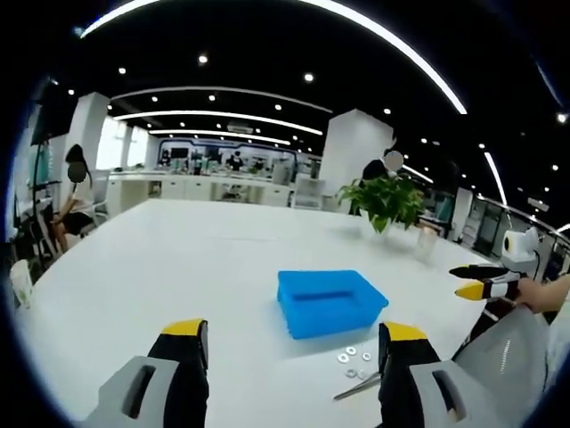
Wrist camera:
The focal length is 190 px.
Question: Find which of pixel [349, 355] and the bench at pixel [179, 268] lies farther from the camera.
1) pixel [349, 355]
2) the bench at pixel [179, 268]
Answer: 2)

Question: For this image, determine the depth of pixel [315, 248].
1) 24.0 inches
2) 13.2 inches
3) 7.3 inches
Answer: 1)

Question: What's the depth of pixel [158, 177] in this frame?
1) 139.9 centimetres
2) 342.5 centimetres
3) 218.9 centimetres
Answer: 3)

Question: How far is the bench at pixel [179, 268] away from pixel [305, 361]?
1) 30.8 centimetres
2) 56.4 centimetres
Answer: 1)

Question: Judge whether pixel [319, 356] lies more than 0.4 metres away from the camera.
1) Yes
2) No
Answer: 2)

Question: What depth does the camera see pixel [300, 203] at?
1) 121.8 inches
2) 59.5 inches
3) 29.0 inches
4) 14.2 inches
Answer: 1)

